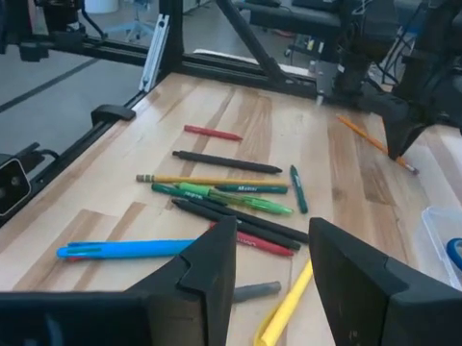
For someone standing behind the camera and facing the same way, is the red crayon near <191, 129> to their left or right of the yellow marker near <272, 327>?
Answer:
left
Tap the blue pen near <96, 250> on its right side, camera view. Does the blue pen near <96, 250> end up closer or farther, relative to the red crayon near <191, 129>?
Answer:
farther
Which piece, left or right, would the blue pen near <96, 250> land in if the picture were sliced top to bottom at a point between the green pen near <225, 187> and the blue pen near <96, 250>?
Answer:
left
At a constant speed, which of the red crayon near <191, 129> or the yellow marker near <272, 327> would the camera reach later if heading straight for it?
Answer:
the red crayon
